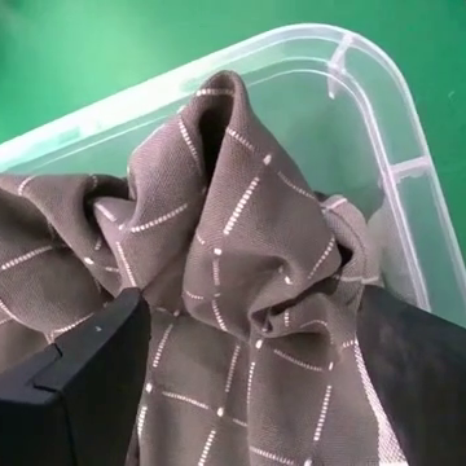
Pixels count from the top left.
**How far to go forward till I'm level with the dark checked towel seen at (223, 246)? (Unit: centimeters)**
2.5 cm

